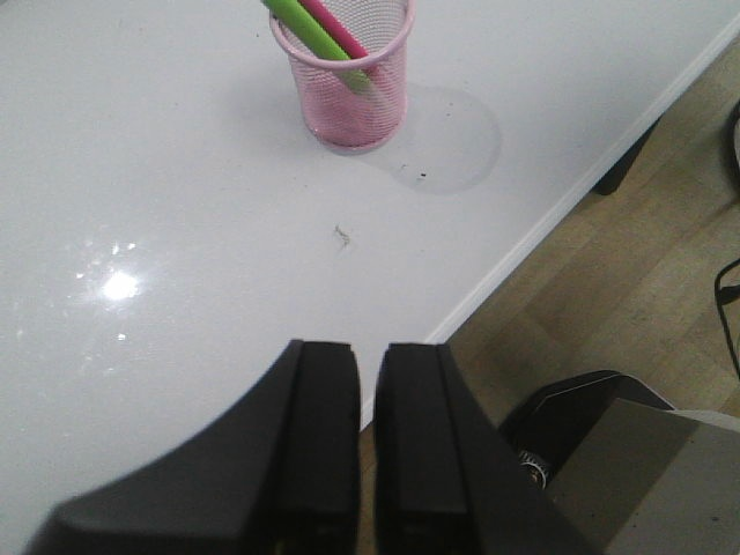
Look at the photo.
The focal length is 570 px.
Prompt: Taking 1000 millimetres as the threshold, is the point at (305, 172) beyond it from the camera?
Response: no

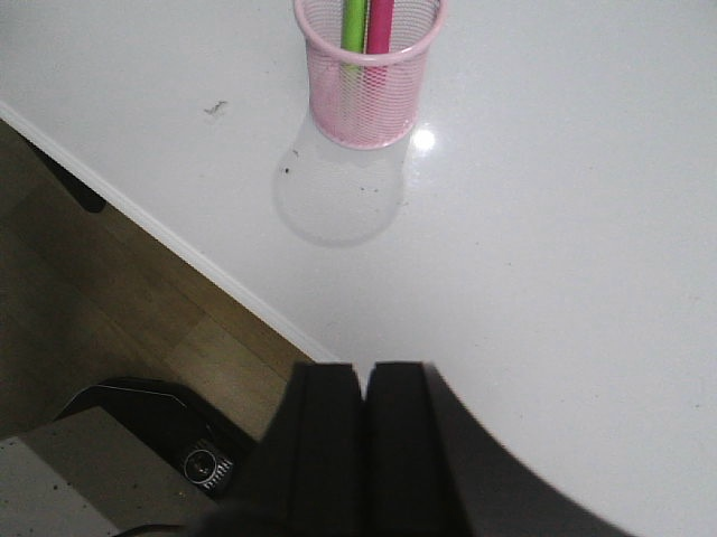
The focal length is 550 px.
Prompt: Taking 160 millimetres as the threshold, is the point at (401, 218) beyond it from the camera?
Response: yes

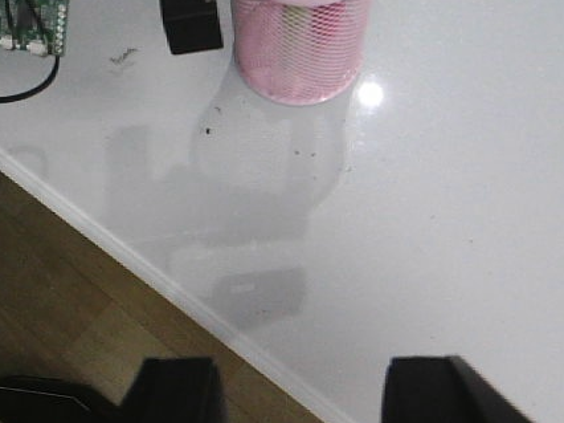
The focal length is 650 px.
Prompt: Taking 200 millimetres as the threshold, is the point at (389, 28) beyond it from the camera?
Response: yes

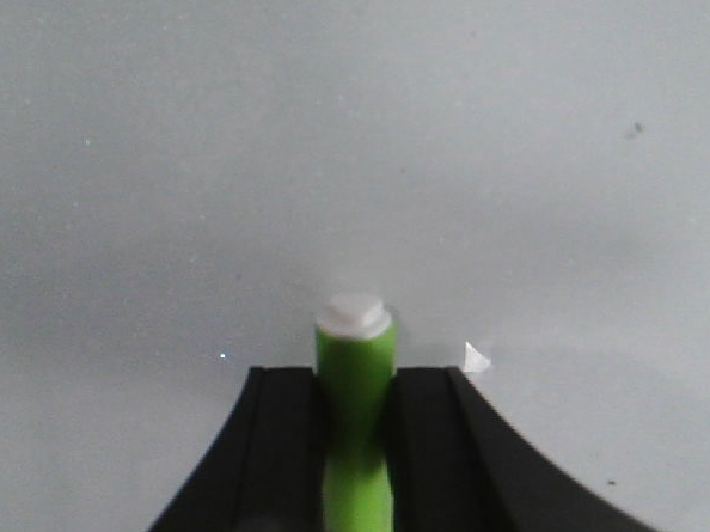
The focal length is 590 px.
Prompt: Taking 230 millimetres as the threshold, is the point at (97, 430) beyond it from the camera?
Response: no

